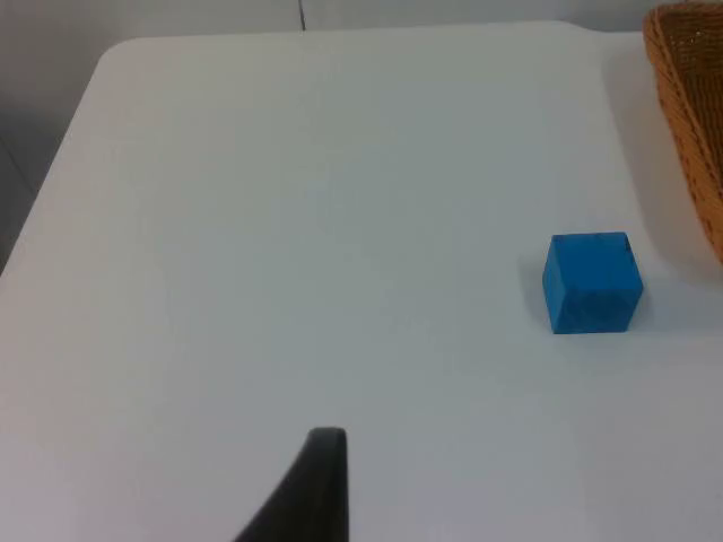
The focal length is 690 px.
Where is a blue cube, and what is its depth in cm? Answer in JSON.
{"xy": [591, 279], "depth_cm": 44.6}
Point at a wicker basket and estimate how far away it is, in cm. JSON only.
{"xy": [684, 33], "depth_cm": 62.5}
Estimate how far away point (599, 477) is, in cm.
41.1
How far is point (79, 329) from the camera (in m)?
0.50
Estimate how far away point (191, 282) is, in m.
0.53
